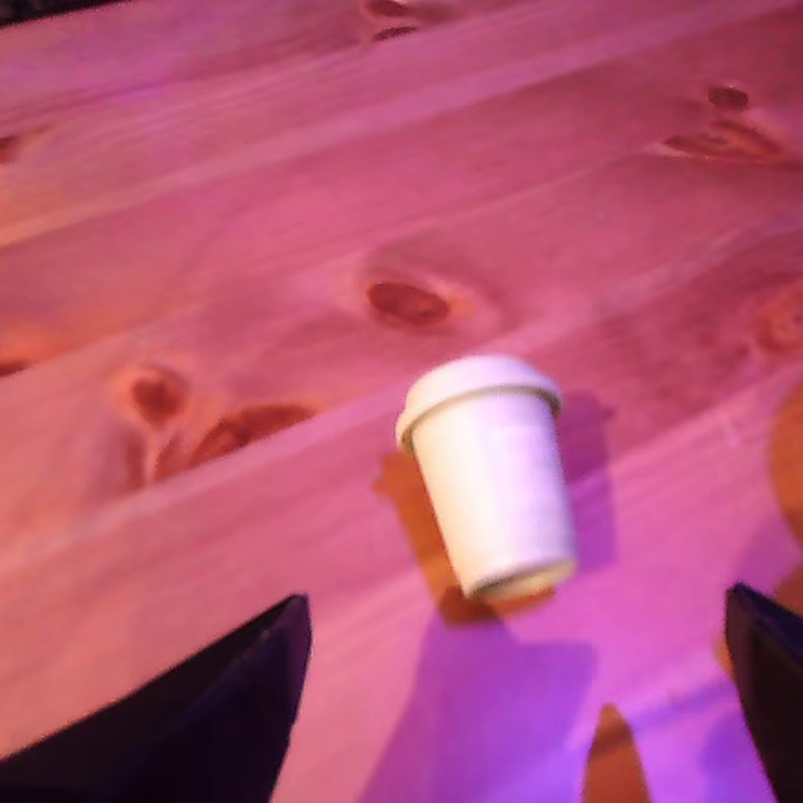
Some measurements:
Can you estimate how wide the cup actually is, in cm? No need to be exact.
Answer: 3 cm
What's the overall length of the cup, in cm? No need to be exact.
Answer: 5 cm
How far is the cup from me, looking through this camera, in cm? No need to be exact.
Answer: 16 cm
